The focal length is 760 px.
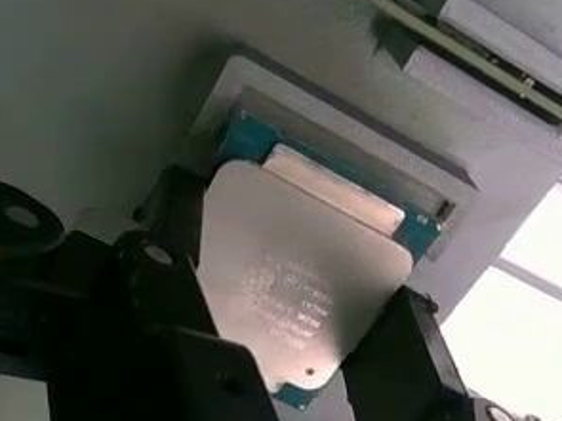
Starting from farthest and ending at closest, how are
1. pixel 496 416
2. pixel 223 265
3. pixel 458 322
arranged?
pixel 458 322 > pixel 223 265 > pixel 496 416

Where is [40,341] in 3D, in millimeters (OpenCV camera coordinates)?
(-34, 19, 105)

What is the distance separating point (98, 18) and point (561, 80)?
8.7 cm

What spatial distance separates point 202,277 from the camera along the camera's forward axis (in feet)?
0.47

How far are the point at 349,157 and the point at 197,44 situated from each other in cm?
3.8

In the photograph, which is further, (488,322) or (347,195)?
(488,322)

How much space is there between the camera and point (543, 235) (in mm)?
180

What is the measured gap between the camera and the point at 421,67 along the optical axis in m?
0.13

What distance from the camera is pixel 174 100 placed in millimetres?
159

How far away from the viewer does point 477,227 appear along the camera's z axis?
0.17 m

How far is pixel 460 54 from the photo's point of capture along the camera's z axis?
0.12 metres

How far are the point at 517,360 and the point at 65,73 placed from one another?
0.424 ft

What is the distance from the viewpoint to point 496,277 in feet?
0.60

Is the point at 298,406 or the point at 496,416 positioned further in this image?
the point at 298,406

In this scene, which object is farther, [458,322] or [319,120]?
[458,322]

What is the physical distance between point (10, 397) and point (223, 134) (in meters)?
0.09

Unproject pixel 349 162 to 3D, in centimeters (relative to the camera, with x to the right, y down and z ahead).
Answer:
(1.3, -0.9, 15.2)

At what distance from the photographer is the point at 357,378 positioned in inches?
5.87

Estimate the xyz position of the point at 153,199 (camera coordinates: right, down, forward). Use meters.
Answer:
(-0.024, -0.002, 0.142)

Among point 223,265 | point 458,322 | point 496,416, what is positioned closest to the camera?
point 496,416

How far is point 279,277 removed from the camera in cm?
14.5

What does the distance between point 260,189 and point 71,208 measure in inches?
1.94
